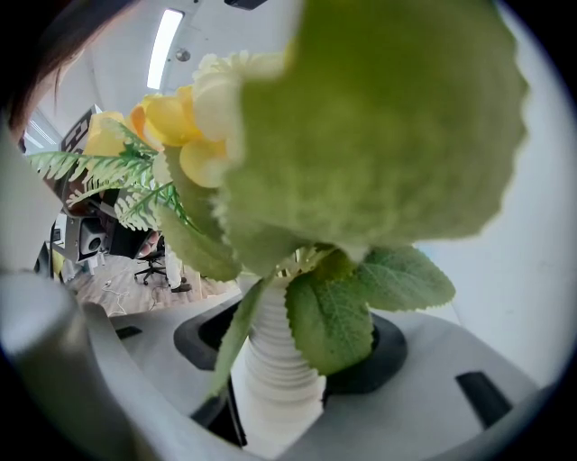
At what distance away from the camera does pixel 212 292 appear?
1.544 m

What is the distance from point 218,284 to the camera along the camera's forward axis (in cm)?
175.8
